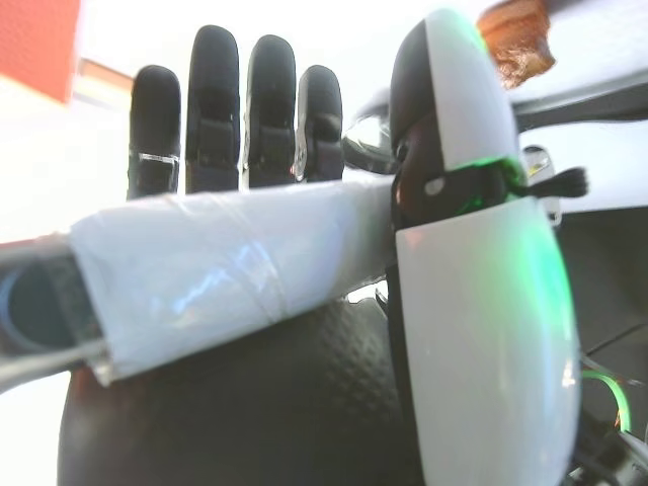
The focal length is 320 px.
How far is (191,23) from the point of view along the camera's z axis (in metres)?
0.211

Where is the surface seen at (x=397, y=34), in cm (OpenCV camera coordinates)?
(4.8, -14.8, 21.4)

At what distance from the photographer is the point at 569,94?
0.798 ft

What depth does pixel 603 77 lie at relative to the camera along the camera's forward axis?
0.733 feet

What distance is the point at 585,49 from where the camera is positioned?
7.95 inches

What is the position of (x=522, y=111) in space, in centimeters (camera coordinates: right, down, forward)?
(16.7, -12.0, 26.6)

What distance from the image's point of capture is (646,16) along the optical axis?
0.566 ft

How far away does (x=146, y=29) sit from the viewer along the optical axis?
217mm

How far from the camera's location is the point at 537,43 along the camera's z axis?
176mm

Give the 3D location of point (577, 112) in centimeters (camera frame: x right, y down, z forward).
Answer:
(19.3, -10.8, 23.8)

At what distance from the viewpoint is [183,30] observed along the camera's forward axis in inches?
8.58

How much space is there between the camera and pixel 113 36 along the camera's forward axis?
22.3 cm
